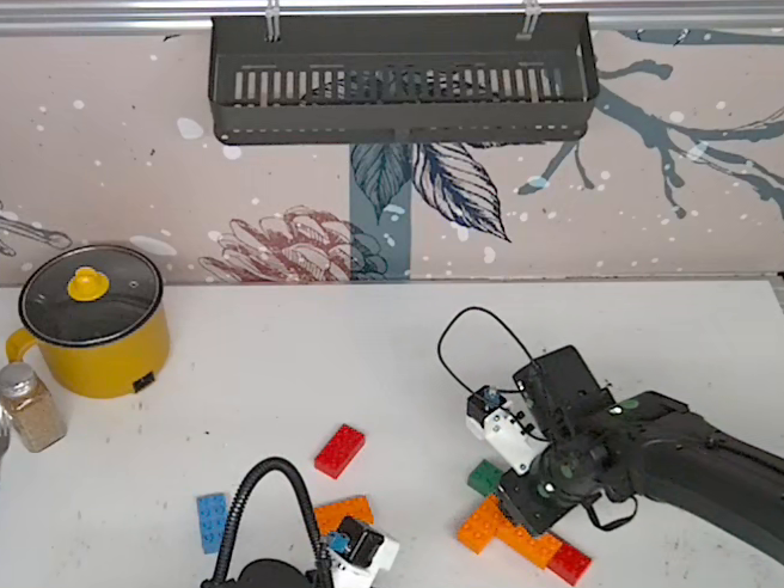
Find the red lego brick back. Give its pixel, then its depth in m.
(341, 449), 1.034 m
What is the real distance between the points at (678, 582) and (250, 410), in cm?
53.5
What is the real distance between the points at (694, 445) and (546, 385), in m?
0.158
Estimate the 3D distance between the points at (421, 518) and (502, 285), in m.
0.412
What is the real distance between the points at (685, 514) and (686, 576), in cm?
36.0
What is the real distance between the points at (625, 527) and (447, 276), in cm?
56.3
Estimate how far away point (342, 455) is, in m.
1.028
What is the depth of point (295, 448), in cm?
104.9
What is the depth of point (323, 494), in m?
1.027
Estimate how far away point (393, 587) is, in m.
0.948
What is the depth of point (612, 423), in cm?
68.5
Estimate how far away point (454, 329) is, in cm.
83.3
